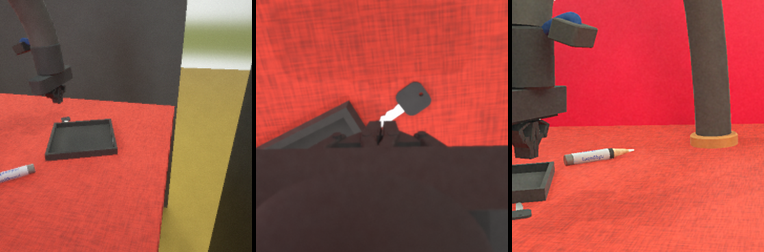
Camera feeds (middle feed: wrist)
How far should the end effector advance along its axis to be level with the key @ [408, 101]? 0.062 meters
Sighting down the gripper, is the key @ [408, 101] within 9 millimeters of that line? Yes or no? No
